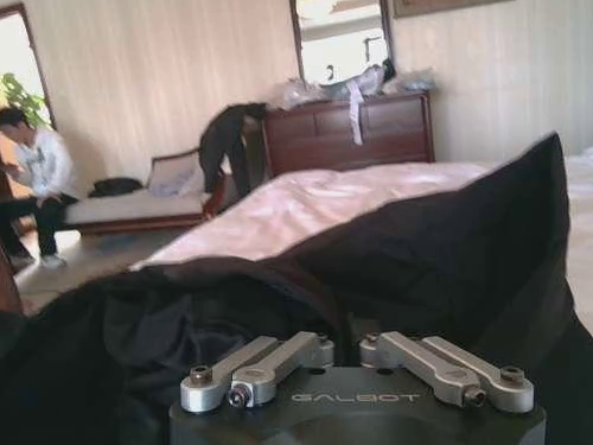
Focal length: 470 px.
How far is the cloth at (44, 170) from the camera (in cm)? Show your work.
Physical size ~ 45.9 cm
Edges: (36, 135), (50, 193)
Apparent size = sqrt((50 - 36)**2 + (193 - 135)**2) = 60 px
Depth = focal length * physical size / apparent size = 470 * 45.9 / 60 = 359.6 cm
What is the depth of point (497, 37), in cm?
321.0
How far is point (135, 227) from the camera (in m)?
3.46
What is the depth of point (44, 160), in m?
3.55
